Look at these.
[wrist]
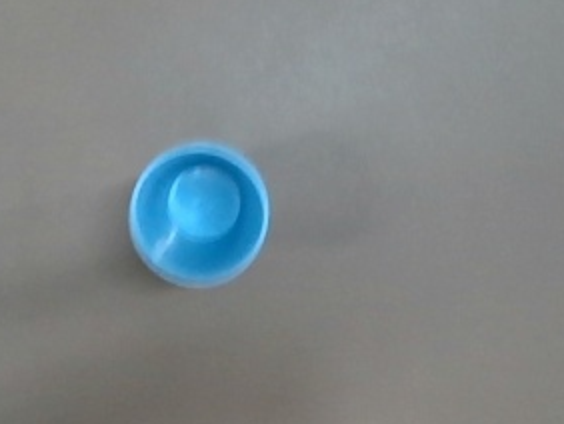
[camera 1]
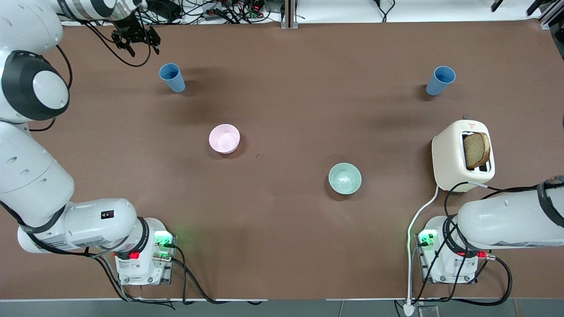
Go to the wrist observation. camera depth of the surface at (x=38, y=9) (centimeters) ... 54.2
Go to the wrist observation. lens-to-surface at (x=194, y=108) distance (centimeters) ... 55.5
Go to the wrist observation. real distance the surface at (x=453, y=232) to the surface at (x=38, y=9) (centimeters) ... 33.5
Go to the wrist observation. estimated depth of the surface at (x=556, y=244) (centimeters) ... 57.7
